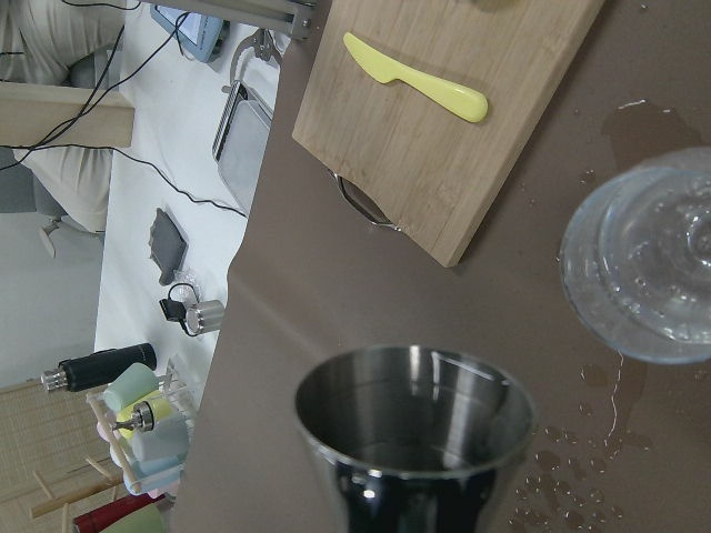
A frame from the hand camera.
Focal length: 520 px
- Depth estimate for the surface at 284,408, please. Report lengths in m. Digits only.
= 0.675
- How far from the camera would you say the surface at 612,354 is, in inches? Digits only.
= 14.6
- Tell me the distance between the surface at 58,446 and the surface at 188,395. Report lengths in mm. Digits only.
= 1295
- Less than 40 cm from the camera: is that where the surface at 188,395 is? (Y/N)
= N
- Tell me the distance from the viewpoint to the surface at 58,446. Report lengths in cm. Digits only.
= 188.5
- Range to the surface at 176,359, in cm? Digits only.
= 113.1
